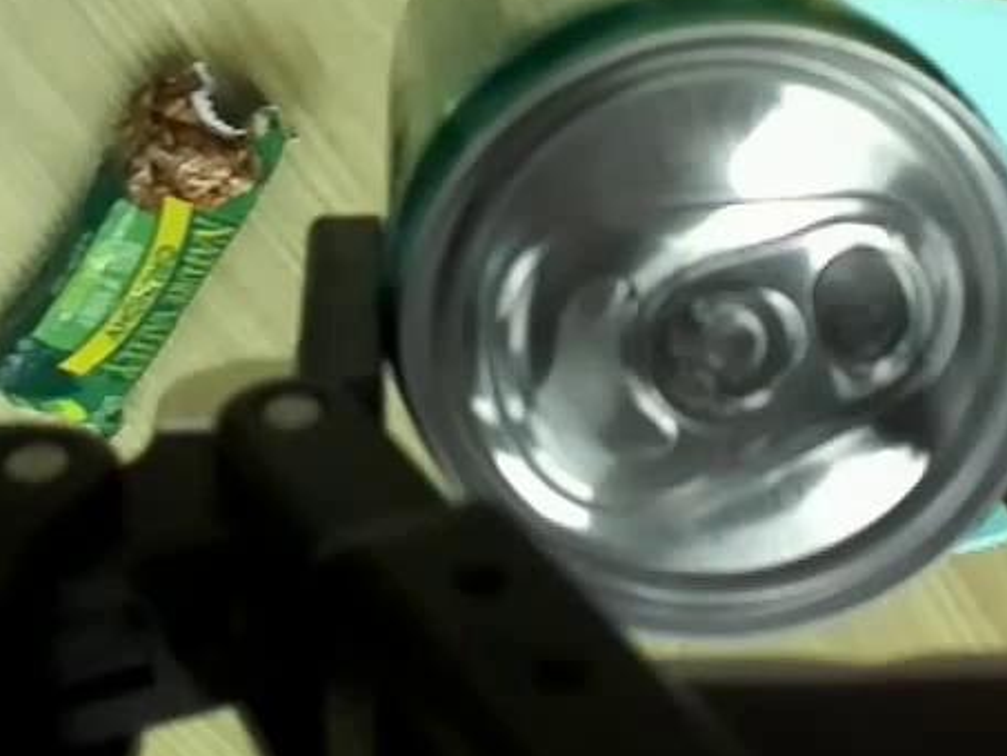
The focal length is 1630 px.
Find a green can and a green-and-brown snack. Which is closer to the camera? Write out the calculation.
Green can: pixel (723, 259), depth ≈ 12.8 cm
Green-and-brown snack: pixel (201, 147), depth ≈ 42.7 cm
Compare the depths: 12.8 < 42.7
Closer to the camera: green can
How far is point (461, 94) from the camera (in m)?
0.14
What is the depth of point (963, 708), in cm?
9.3
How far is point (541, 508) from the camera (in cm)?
13.3
